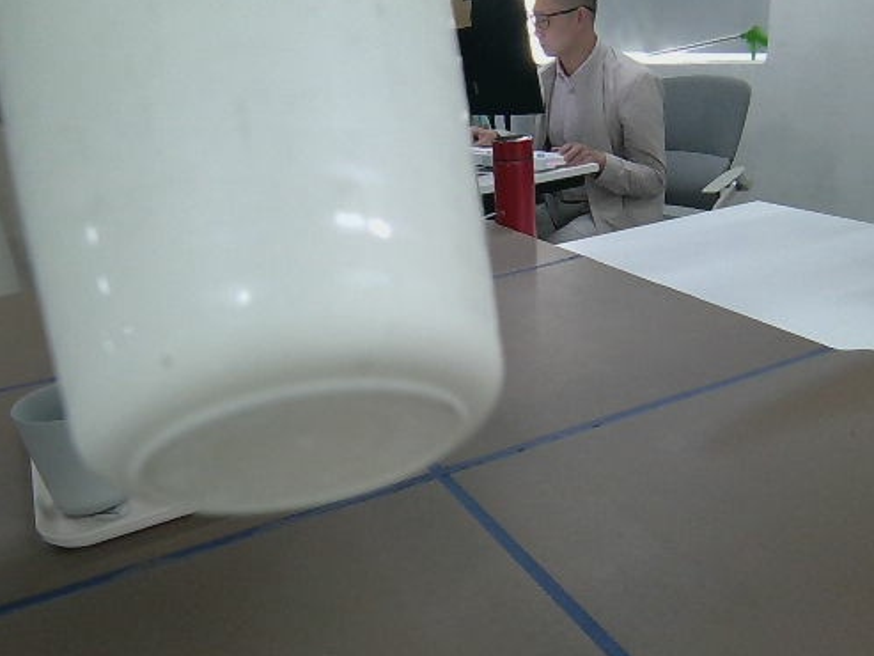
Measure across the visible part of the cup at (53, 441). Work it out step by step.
Physical size ≈ 10.1 cm
Endpoints: (24, 395), (97, 511)
Apparent size = √((97 − 24)² + (511 − 395)²) = 137 px
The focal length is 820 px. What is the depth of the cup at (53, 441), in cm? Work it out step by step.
Depth = focal length × physical size ÷ apparent size = 820 × 10.1 ÷ 137 = 60.5 cm
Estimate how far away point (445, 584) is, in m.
0.497
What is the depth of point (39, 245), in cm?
14.9
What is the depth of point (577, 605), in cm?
46.9
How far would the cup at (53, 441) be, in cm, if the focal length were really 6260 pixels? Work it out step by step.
Depth = focal length × physical size ÷ apparent size = 6260 × 10.1 ÷ 137 = 461.5 cm
